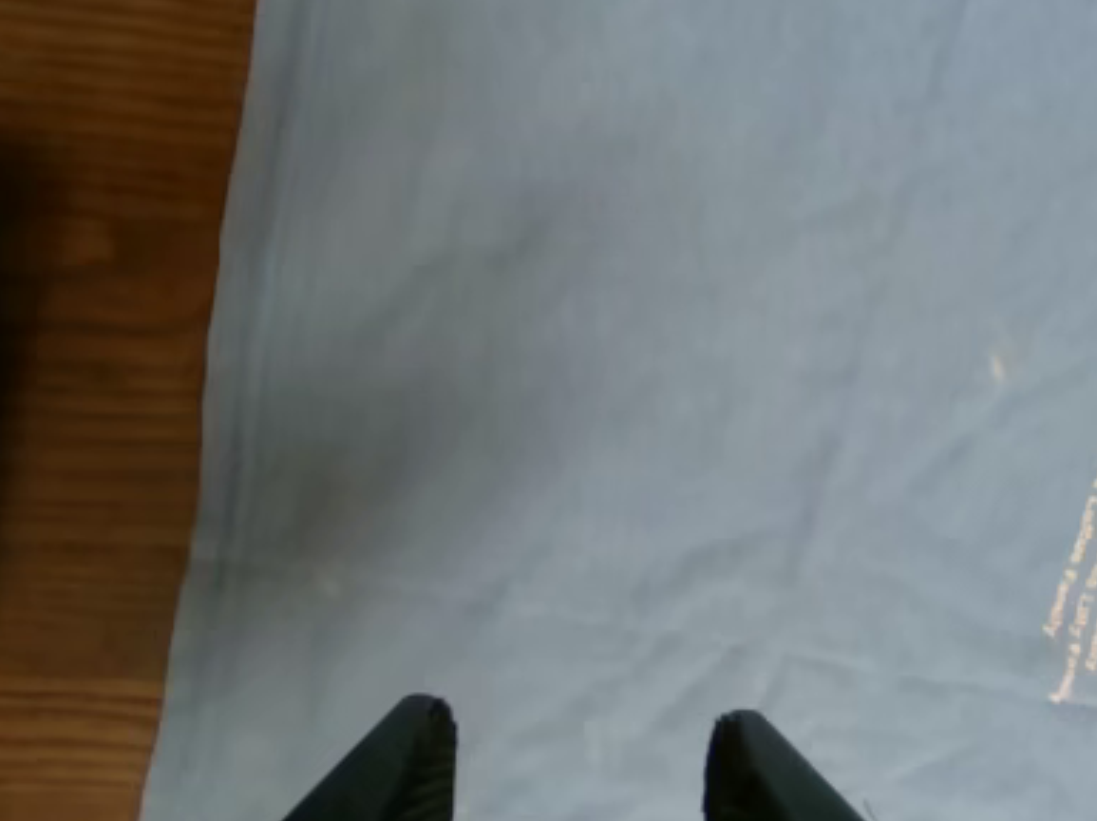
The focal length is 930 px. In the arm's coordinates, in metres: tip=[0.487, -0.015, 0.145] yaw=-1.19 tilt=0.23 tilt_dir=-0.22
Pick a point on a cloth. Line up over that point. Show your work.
Cloth: pixel (853, 369)
Spot straight below the gripper: (509, 391)
Offset right in the picture: about 0.092 m
Offset up in the picture: about 0.004 m
Picture right, in the arm's axes = (cos(yaw), sin(yaw)) = (cos(-1.19), sin(-1.19)) = (0.372, -0.928)
Picture up, in the arm's axes = (-sin(yaw), cos(yaw)) = (0.928, 0.372)
Move = offset right * picture right + offset up * picture up = 0.092 * (0.372, -0.928) + 0.004 * (0.928, 0.372) = (0.038, -0.084) m
Target = tip + move = (0.487, -0.015) + (0.038, -0.084) = (0.525, -0.099) m
Length of the move = sqrt(0.038^2 + (-0.084)^2) = 0.092 m
Already lined up (within 0.02 m)? 0.092 >= 0.02, so no
